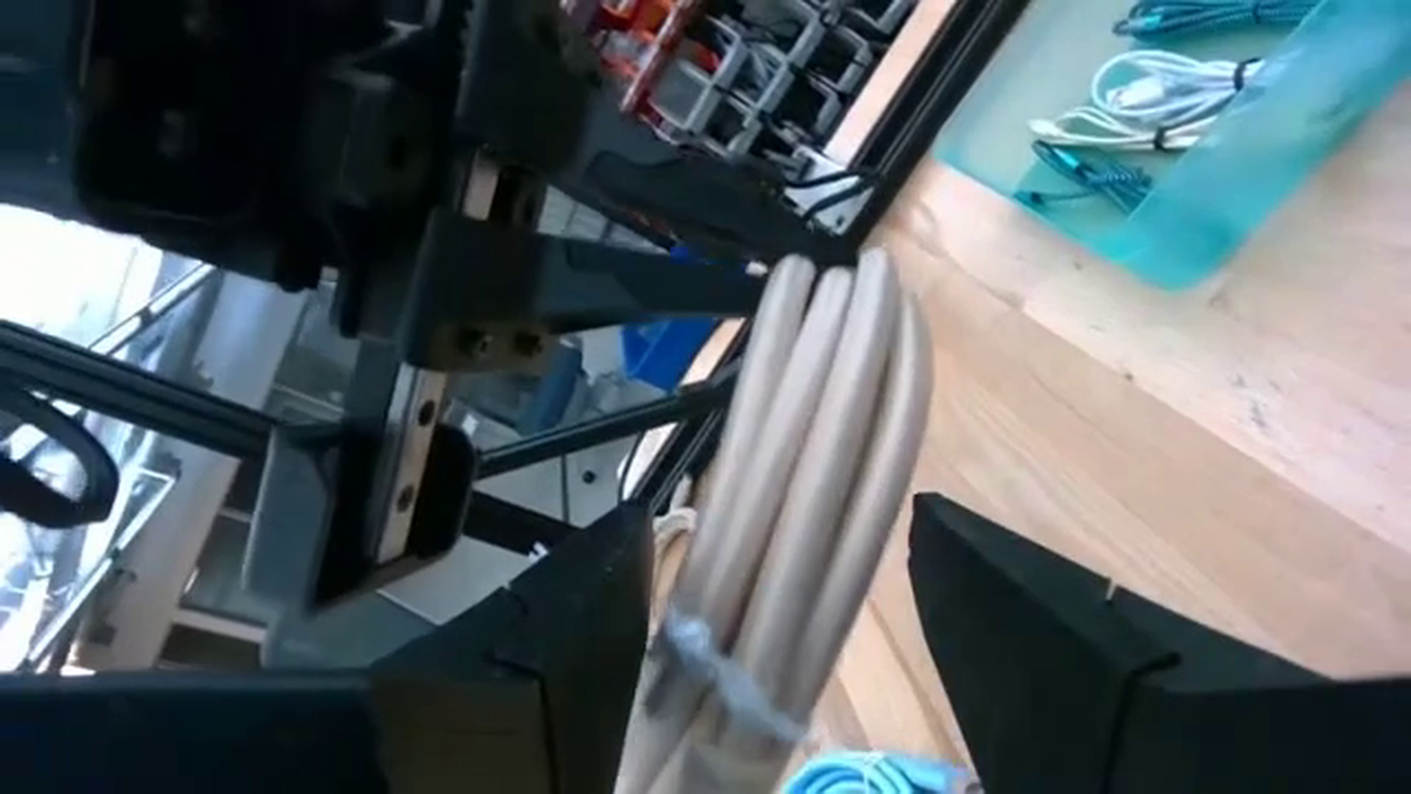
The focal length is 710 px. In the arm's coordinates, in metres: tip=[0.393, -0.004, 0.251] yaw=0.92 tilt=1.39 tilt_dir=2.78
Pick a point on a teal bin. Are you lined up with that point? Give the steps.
Teal bin: at (1334, 62)
Spot straight below the gripper: (777, 522)
Error right in the image ≈ 0.134 m
Error up in the image ≈ 0.230 m
Image right, in the arm's axes = (cos(yaw), sin(yaw)) = (cos(0.92), sin(0.92)) = (0.606, 0.796)
Image up, in the arm's axes = (-sin(yaw), cos(yaw)) = (-0.796, 0.606)
Move = error right × image right + error up × image up = 0.134 × (0.606, 0.796) + 0.230 × (-0.796, 0.606) = (-0.102, 0.246) m
Goal = tip + move = (0.393, -0.004) + (-0.102, 0.246) = (0.291, 0.242) m
Distance to move = √((-0.102)² + 0.246²) = 0.266 m
Lined up (within 0.02 m)? 0.266 ≥ 0.02, so no
